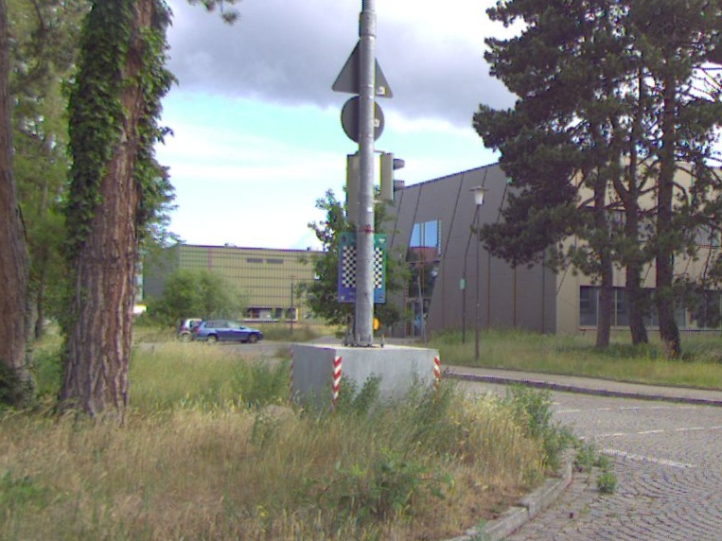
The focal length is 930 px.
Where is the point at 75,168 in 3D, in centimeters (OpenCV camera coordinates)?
(-284, -97, 987)

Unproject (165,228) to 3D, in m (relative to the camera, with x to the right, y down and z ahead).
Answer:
(-8.04, -1.65, 40.33)

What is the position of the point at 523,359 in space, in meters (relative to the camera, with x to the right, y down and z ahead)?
(4.74, 2.49, 26.44)

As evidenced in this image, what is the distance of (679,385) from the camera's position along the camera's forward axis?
763 inches

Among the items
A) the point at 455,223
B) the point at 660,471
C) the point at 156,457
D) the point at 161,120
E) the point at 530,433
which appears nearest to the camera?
the point at 156,457

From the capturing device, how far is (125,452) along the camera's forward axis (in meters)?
7.50

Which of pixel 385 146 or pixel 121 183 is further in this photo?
pixel 385 146

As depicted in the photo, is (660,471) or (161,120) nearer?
(660,471)

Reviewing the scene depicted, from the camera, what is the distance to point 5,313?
1047 cm

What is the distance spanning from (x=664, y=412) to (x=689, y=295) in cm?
1611

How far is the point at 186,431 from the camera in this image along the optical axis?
9033mm

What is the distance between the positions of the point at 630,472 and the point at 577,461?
581 millimetres

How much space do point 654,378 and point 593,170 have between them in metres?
11.0

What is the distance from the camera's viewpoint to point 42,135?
40.3m

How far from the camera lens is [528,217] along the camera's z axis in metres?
31.5

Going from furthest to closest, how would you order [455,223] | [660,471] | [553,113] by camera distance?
1. [455,223]
2. [553,113]
3. [660,471]

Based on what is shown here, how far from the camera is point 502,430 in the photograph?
30.0 ft

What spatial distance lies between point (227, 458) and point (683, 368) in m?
16.0

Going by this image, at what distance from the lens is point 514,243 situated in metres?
33.5

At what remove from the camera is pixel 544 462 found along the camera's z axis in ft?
27.5

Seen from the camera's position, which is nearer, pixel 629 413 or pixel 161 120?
pixel 161 120

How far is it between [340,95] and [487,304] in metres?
42.1

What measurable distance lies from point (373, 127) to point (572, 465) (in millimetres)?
5109
